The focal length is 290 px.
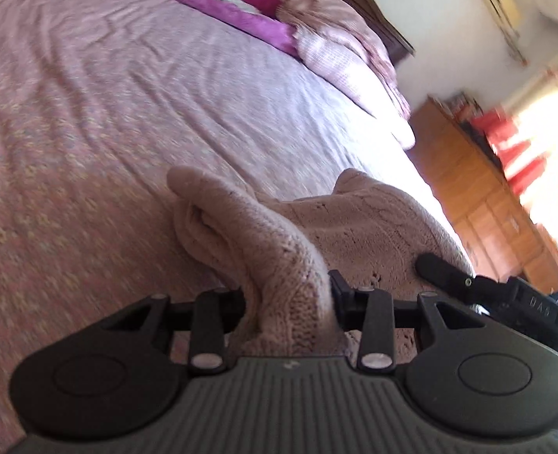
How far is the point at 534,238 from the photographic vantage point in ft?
3.85

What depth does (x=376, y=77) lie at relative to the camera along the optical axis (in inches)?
49.47

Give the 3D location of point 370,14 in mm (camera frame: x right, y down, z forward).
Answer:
(661, -1545, 1627)

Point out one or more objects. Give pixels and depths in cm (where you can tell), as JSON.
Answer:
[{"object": "pale pink cable-knit sweater", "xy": [350, 220]}, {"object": "pink patterned bedspread", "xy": [72, 141], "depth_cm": 22.5}]

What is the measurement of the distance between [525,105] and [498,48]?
73.5 cm

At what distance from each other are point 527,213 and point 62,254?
6.407ft

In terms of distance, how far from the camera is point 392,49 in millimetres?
1848

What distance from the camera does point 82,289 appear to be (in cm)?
16.8

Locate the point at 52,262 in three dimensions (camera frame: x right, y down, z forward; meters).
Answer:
(-0.163, 0.029, 0.161)

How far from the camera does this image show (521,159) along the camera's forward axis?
58.72 inches

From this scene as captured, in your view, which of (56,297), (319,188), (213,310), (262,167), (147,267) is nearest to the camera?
(213,310)

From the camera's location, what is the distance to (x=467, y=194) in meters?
1.67

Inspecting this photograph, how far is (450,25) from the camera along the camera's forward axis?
1.64 metres

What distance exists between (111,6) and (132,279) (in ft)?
2.39

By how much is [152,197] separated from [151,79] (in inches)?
9.81

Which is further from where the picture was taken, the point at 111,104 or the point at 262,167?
the point at 262,167

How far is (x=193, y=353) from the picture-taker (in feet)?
0.21

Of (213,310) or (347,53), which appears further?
(347,53)
